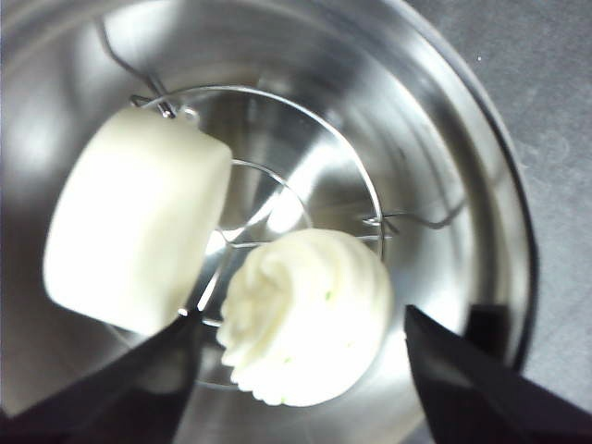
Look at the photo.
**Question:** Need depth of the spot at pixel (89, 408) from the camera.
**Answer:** about 0.073 m

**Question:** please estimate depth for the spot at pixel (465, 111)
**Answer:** about 0.180 m

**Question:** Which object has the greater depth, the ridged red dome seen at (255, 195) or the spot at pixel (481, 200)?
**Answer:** not in frame

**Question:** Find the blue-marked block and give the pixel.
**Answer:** not visible

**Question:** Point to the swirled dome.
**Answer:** (305, 314)

